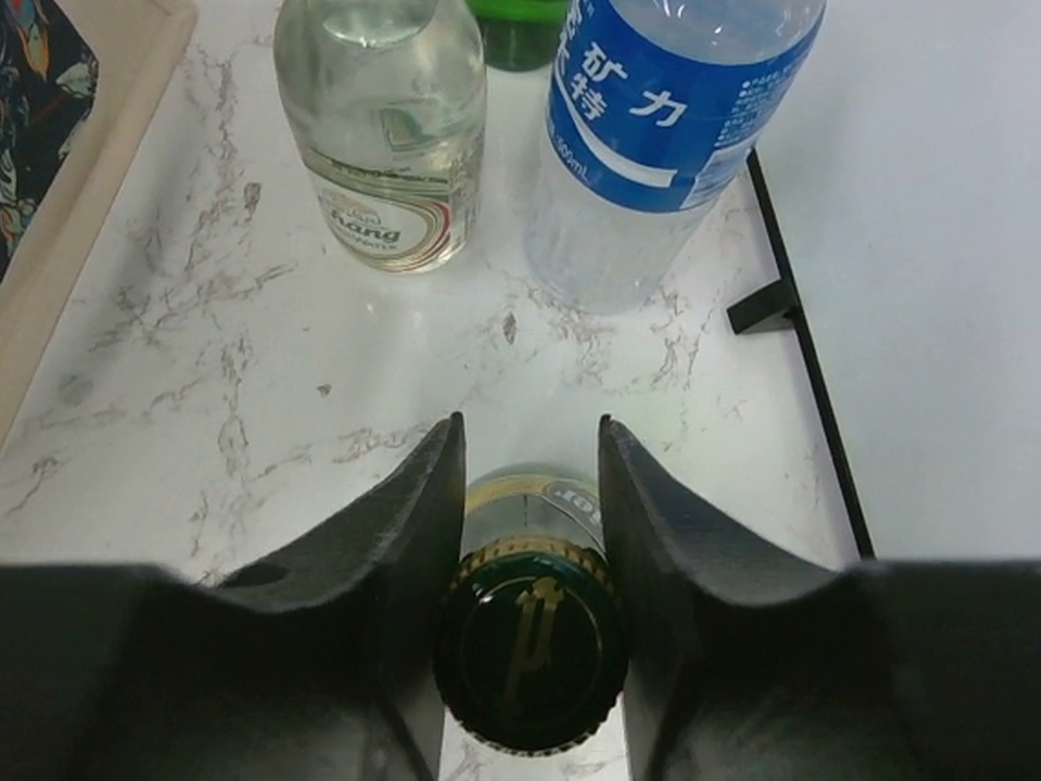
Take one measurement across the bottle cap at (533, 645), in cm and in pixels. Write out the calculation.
Physical span: about 2.7 cm
Edge pixels: (440, 630), (626, 661)
Span in pixels = sqrt((626 - 440)^2 + (661 - 630)^2) = 189 px
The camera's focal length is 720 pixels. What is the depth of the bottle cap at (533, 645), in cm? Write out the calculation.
Depth = focal length * physical span / span in pixels = 720 * 2.7 / 189 = 10.3 cm
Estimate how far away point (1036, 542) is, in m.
0.228
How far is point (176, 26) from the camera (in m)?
0.330
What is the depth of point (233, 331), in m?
0.295
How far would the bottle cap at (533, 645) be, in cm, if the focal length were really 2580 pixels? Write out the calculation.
Depth = focal length * physical span / span in pixels = 2580 * 2.7 / 189 = 36.9 cm
